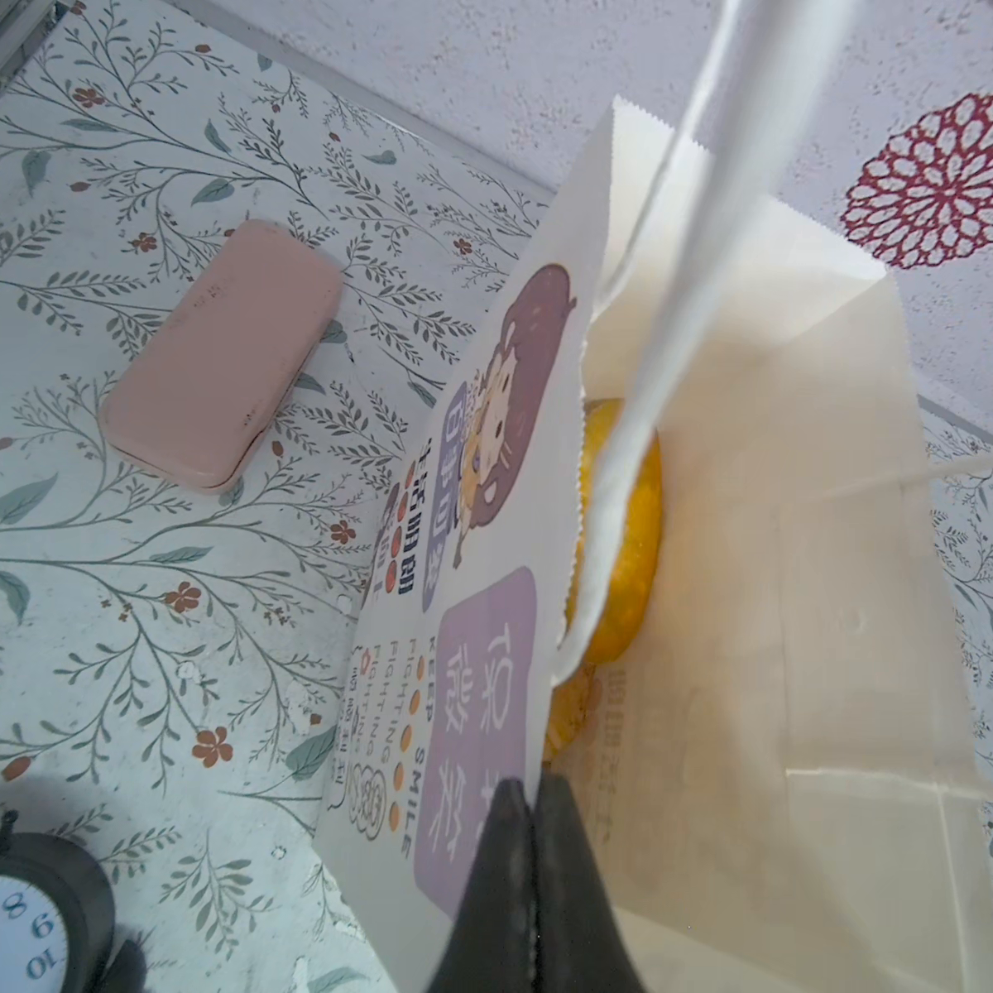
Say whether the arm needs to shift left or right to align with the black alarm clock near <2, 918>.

Pretty sure it's left.

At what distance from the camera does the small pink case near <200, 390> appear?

The small pink case near <200, 390> sits about 313 millimeters away.

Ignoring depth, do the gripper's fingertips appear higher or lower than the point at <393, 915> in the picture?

The gripper's fingertips are higher in the picture.

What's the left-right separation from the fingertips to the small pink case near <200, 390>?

About 185 millimeters to the left.

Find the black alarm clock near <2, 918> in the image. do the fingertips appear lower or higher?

In the image, the fingertips appear higher than the black alarm clock near <2, 918>.

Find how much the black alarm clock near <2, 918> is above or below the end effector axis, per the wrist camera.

Just 154 millimeters down.

